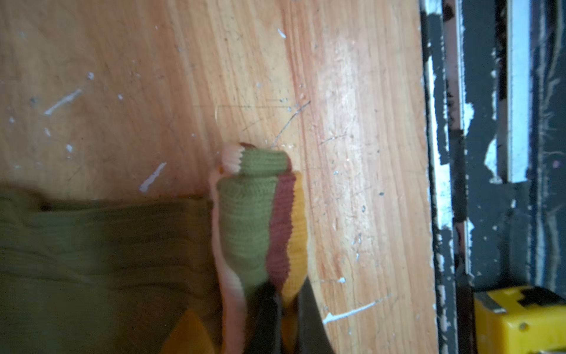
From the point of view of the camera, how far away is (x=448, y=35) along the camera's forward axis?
106 mm

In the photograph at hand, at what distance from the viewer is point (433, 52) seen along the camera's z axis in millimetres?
106

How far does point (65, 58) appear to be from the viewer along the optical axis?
0.299 ft

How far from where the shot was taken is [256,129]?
0.10m

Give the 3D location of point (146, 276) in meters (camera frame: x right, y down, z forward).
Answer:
(-0.072, 0.050, 0.100)

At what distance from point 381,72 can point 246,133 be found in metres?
0.07

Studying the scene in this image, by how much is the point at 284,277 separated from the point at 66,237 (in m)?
0.11

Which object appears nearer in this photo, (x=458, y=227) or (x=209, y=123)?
(x=209, y=123)

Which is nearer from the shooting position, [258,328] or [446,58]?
[258,328]

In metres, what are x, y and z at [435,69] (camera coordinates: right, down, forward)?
(0.080, -0.051, 0.108)

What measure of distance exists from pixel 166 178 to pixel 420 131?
0.14m

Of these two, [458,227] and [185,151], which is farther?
[458,227]

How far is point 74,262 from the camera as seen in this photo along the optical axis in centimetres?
9.6

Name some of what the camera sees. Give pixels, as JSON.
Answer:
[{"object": "olive green ribbed sock", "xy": [241, 226]}]

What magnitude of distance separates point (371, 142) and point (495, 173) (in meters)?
0.08

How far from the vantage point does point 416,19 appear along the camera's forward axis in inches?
3.91

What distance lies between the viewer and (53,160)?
97 millimetres

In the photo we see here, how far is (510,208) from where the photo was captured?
0.12 metres
